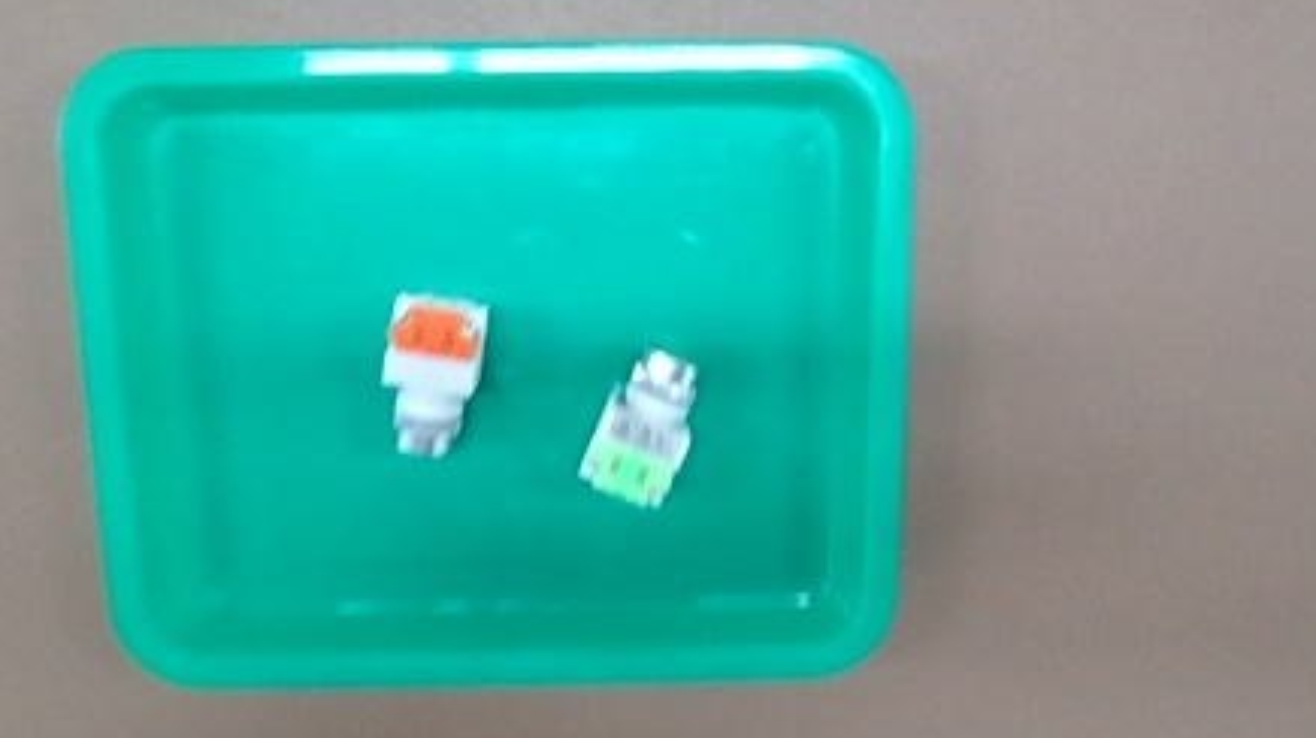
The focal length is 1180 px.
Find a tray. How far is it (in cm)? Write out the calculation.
Pixel: (143, 352)
Edge pixels: (82, 369), (908, 360)
Apparent span = √((908 − 82)² + (369 − 360)²) = 826 px
Physical span ≈ 33.2 cm
Distance from the camera = focal length × physical span ÷ apparent span = 1180 × 33.2 ÷ 826 = 47.4 cm
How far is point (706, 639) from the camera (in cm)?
50.5
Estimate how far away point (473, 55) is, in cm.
44.6
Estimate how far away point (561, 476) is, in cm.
51.2
